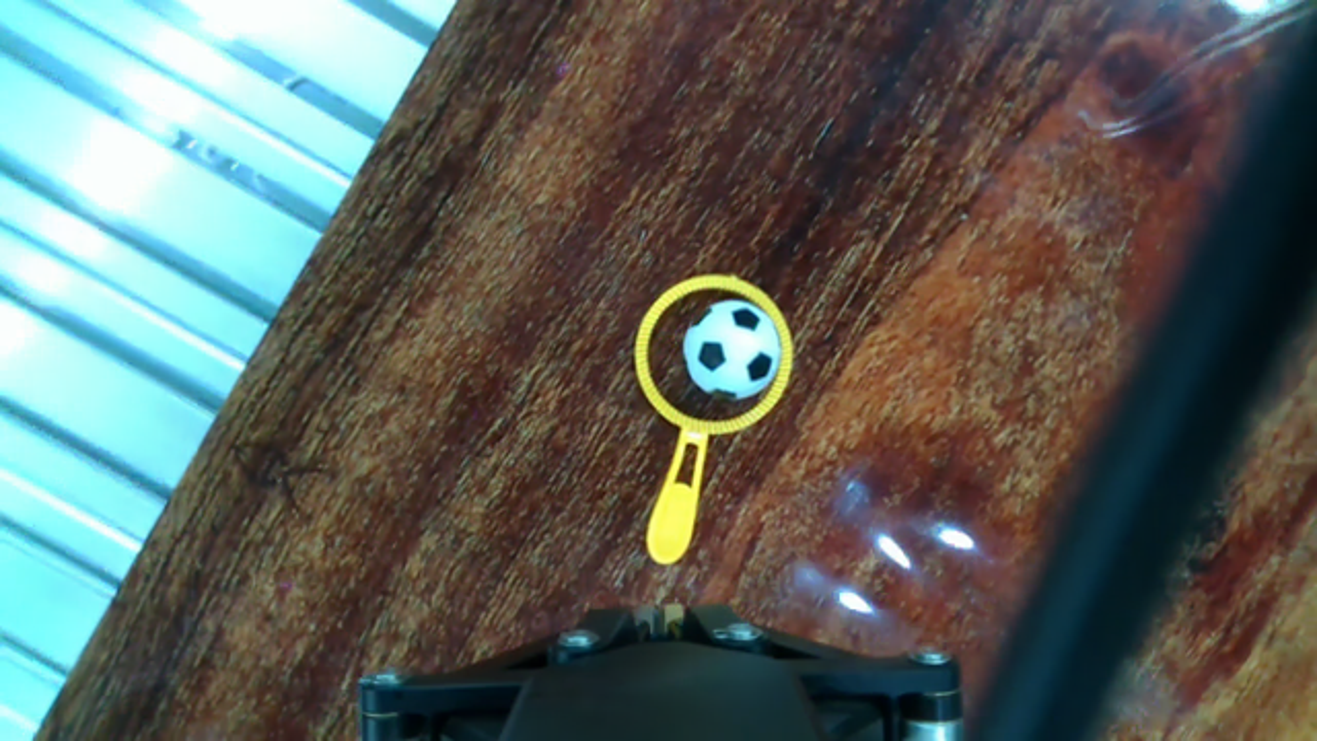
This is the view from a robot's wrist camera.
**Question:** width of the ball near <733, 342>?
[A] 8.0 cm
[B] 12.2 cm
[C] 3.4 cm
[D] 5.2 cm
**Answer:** [C]

